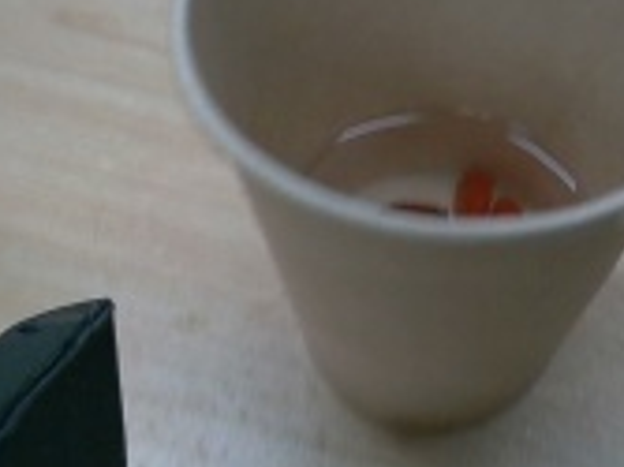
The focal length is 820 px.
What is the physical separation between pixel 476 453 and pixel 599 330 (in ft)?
0.124

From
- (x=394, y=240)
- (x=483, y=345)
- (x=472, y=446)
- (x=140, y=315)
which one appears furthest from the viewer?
(x=140, y=315)

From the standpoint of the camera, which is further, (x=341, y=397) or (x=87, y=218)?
(x=87, y=218)

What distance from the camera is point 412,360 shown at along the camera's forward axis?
0.423ft

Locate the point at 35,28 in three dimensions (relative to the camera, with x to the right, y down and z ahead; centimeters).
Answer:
(-7.5, -5.6, 23.2)

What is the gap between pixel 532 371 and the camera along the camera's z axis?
14.4 cm

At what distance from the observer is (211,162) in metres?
0.200

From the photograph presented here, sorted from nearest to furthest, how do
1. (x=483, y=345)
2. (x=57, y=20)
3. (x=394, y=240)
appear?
(x=394, y=240) < (x=483, y=345) < (x=57, y=20)

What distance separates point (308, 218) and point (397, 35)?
0.207ft

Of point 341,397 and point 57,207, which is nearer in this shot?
point 341,397

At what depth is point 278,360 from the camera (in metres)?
0.168

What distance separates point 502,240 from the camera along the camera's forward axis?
0.096 metres

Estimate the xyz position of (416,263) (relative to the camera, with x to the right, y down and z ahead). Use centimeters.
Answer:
(1.3, 0.4, 10.1)

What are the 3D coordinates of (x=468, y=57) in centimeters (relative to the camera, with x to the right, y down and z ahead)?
(3.0, -3.3, 15.3)

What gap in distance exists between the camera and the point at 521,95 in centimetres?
15.3

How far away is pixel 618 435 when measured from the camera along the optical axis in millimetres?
152

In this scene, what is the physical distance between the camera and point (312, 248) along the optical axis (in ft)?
0.358

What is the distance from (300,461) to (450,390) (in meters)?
0.035

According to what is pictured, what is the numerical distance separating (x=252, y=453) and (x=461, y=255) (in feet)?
0.252

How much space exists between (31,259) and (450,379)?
0.338 ft

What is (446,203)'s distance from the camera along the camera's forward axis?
0.546 feet

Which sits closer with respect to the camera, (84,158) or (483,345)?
(483,345)
